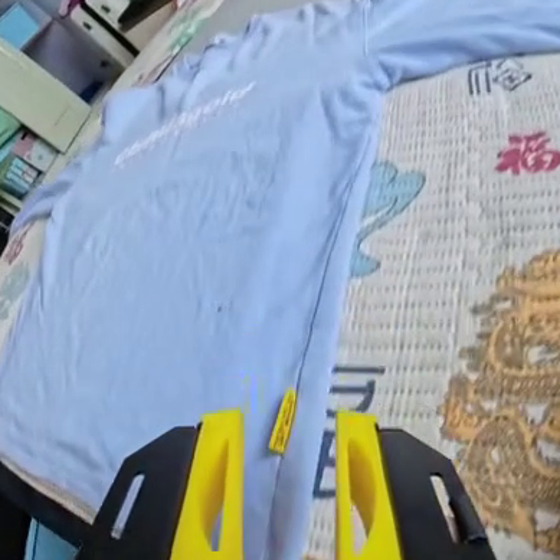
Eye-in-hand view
Which one is closer to the lens, the spot at <49, 154> or the spot at <327, 369>, in this image?
=> spot at <327, 369>
Please report the distance between the lens and the spot at <477, 167>. Answer in cm. No need to be exact.
=> 55
depth from camera for the spot at <46, 514>
Answer in cm. No need to be exact.
=> 70
